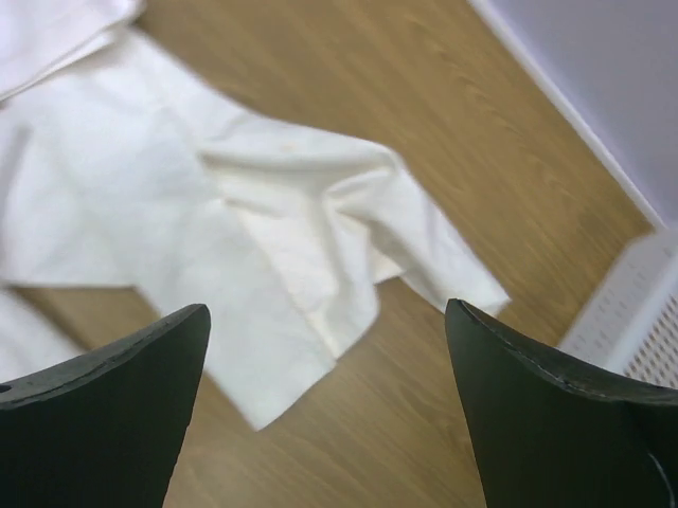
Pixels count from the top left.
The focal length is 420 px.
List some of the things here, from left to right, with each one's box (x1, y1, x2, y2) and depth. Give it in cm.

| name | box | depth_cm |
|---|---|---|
| white cloth | [0, 29, 506, 429] | 30.0 |
| white cloth | [0, 0, 143, 101] | 28.6 |
| white perforated basket | [559, 231, 678, 388] | 33.8 |

